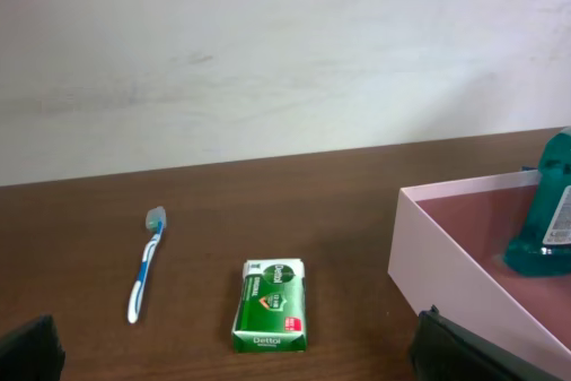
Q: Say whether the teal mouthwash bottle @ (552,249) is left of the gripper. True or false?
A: False.
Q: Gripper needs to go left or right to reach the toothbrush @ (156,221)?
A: left
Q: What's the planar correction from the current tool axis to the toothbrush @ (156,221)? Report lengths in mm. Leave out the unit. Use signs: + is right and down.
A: -105, 149
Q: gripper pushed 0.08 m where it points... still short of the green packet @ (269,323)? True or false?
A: True.
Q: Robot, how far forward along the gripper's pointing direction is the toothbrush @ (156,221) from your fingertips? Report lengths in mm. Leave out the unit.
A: 335
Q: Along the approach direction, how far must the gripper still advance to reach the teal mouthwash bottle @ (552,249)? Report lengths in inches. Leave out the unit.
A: 7
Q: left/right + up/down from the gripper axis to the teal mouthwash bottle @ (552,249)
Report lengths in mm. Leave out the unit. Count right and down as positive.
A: 263, 95
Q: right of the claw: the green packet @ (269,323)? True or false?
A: True.
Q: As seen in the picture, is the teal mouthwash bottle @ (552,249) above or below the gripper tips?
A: Above.
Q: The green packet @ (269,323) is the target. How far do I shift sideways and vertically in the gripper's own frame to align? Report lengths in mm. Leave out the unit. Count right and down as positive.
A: 23, 133
